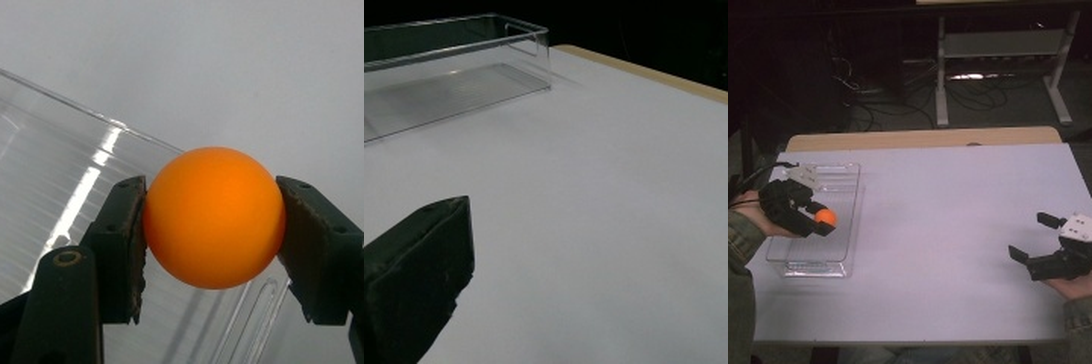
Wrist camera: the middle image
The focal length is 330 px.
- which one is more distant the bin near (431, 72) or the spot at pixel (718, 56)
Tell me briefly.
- the spot at pixel (718, 56)
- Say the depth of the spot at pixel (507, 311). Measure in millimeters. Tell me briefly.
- Around 195 millimetres.
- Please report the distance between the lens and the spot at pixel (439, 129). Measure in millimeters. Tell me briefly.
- Depth: 394 millimetres.
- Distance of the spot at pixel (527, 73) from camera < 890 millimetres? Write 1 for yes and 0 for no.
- 1
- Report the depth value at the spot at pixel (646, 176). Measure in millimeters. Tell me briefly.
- 287 millimetres or so.
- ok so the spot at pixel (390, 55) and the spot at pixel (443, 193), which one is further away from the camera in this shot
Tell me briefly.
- It's the spot at pixel (390, 55).
